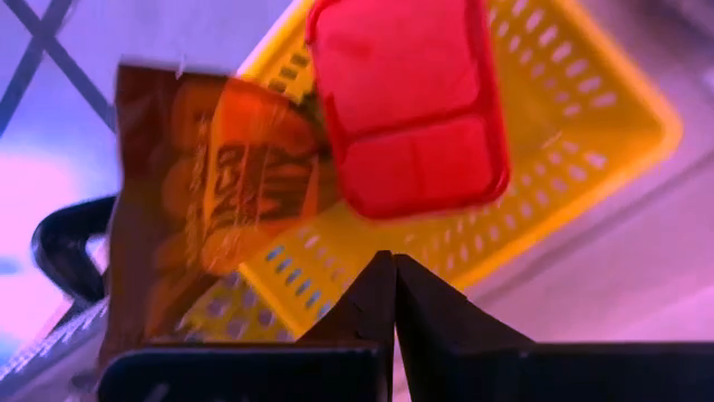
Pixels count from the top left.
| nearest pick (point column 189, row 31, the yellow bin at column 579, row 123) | The yellow bin at column 579, row 123 |
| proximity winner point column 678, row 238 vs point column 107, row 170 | Point column 678, row 238 |
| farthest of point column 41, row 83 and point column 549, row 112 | Point column 41, row 83 |
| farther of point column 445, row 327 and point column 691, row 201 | Point column 691, row 201 |
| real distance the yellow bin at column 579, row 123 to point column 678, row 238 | 7.0 cm |
